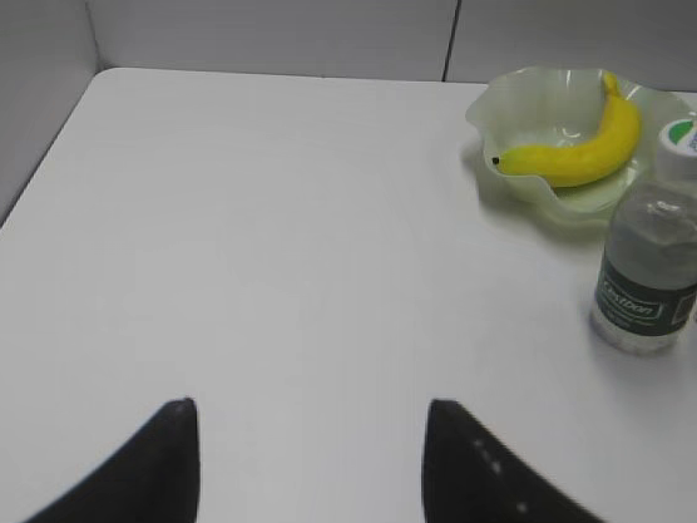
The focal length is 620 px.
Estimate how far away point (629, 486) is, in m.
0.37
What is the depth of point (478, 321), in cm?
45.8
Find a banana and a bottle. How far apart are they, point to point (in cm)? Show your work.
Banana: pixel (587, 162), depth ≈ 54.1 cm
Bottle: pixel (644, 295), depth ≈ 40.2 cm
Gap across the image ≈ 11.6 cm
Depth gap = 54.1 - 40.2 = 13.9 cm
Straight-line distance = sqrt(gap across the image^2 + depth gap^2) = sqrt(11.6^2 + 13.9^2) = 18.1 cm
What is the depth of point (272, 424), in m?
0.40
